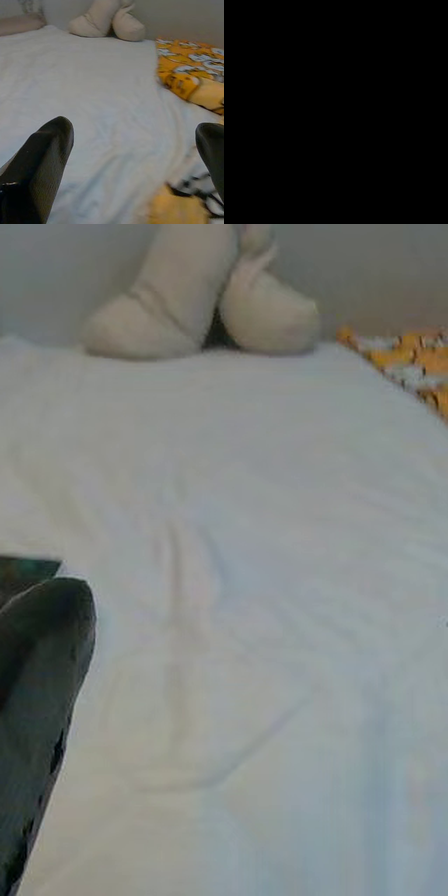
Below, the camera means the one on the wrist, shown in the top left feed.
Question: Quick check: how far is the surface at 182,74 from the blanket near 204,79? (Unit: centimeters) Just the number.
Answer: 6.2

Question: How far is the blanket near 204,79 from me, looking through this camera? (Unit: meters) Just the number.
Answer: 0.501

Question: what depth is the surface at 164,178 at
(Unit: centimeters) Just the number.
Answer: 26.8

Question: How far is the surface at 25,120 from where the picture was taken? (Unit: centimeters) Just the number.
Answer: 38.0

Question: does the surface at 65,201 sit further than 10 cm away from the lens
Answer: Yes.

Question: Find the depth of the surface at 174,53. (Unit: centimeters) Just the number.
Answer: 92.9

